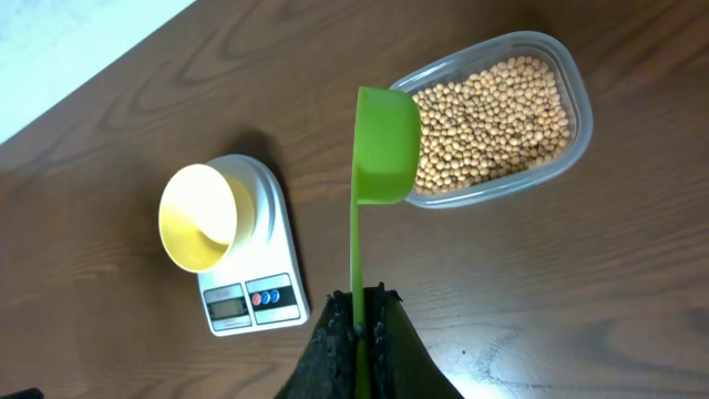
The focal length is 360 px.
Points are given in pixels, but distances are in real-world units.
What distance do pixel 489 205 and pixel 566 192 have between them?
66 millimetres

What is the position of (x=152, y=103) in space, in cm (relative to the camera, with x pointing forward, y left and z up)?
(56.7, 31.6, 14.9)

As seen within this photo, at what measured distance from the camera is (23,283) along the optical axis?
2.344ft

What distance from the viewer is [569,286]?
12.31 inches

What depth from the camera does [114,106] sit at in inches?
24.04

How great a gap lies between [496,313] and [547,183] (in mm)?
129

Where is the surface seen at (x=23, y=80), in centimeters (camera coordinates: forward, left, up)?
(61.5, 56.5, 20.2)

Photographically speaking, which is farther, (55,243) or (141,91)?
(55,243)

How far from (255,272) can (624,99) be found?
410 mm

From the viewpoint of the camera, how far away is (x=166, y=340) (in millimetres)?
528

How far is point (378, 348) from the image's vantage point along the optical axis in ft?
0.23

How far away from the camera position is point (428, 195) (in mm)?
300

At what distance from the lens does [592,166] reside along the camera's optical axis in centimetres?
30.9

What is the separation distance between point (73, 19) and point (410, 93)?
20.75 inches

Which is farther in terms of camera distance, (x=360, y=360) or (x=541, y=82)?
(x=541, y=82)

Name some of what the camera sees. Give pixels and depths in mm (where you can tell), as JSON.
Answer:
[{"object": "small round tan beans", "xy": [500, 111], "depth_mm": 302}, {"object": "clear rounded plastic tub", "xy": [585, 116]}, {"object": "green plastic measuring scoop", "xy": [386, 140]}]

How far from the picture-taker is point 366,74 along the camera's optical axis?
1.339 ft
